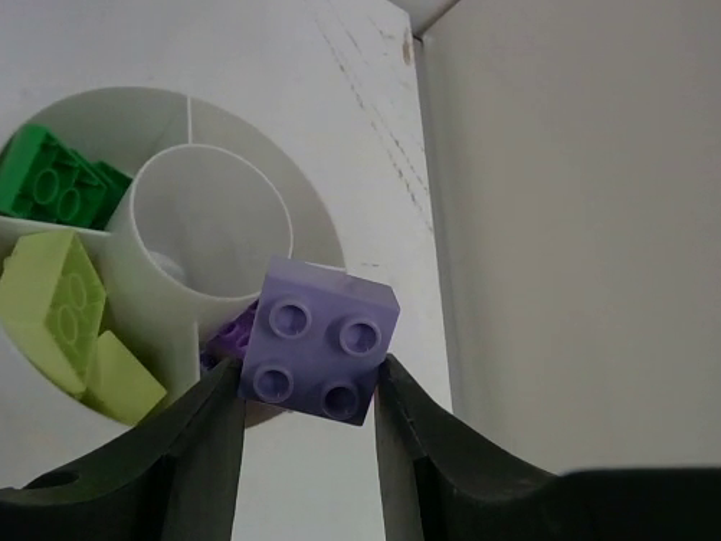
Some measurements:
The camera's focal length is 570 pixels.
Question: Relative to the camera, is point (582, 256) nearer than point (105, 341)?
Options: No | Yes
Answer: No

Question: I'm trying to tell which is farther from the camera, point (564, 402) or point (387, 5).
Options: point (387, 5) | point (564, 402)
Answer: point (387, 5)

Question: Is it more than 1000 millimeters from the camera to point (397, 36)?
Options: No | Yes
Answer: No

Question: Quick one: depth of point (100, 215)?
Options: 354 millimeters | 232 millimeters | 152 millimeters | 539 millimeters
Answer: 232 millimeters

